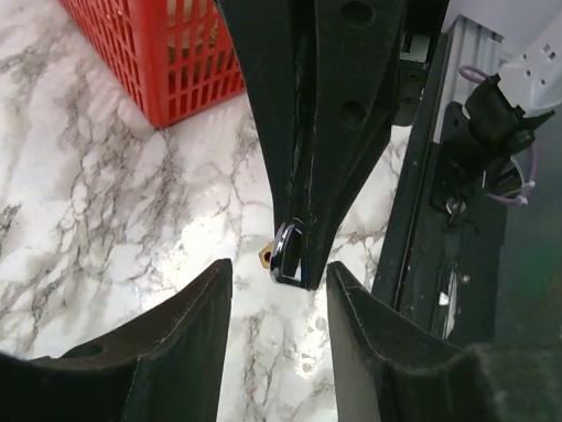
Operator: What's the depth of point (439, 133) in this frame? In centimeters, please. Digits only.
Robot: 62.5
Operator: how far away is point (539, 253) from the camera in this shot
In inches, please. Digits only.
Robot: 22.5
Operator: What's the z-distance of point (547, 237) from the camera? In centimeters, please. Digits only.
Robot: 58.8
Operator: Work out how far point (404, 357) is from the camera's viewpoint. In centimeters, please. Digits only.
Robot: 7.0
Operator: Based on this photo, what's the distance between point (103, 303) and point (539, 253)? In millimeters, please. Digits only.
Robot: 547
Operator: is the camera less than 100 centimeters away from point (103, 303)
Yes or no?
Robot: yes
